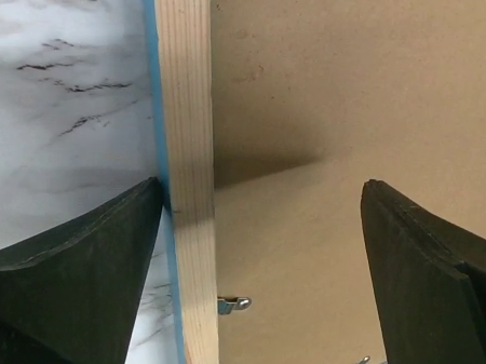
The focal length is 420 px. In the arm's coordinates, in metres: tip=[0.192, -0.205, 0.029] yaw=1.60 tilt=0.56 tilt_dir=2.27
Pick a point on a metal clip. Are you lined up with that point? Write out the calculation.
Metal clip: at (227, 305)
Going straight down, the gripper lands at: (249, 172)
Error right in the picture ≈ -0.013 m
Error up in the picture ≈ -0.069 m
Picture right, in the arm's axes = (cos(yaw), sin(yaw)) = (cos(1.60), sin(1.60)) = (-0.029, 1.000)
Picture up, in the arm's axes = (-sin(yaw), cos(yaw)) = (-1.000, -0.029)
Move = error right × picture right + error up × picture up = -0.013 × (-0.029, 1.000) + (-0.069) × (-1.000, -0.029) = (0.069, -0.011) m
New position = tip + move = (0.192, -0.205) + (0.069, -0.011) = (0.261, -0.216) m
Length of the move = √(0.069² + (-0.011)²) = 0.070 m
Lined up (within 0.02 m)? 0.070 ≥ 0.02, so no
